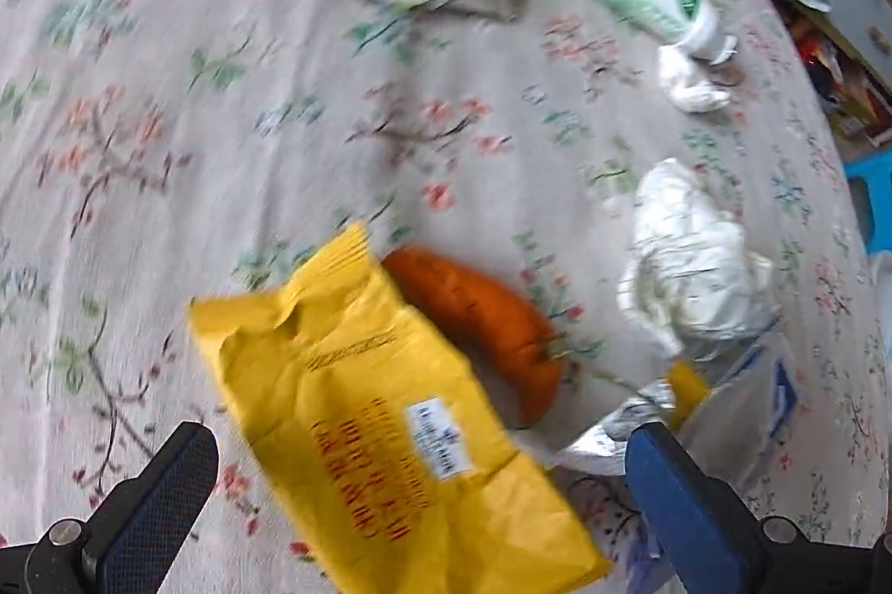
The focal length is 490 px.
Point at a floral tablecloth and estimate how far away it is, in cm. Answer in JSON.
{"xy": [41, 148], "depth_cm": 12.8}
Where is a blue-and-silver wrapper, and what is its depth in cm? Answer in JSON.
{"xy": [750, 403], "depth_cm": 13.5}
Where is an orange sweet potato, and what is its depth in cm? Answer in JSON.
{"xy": [479, 315], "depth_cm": 14.7}
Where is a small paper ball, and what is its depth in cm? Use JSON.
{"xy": [686, 80], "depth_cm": 21.5}
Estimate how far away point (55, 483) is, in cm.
10.8
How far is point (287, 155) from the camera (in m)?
0.155
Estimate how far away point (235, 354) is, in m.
0.121
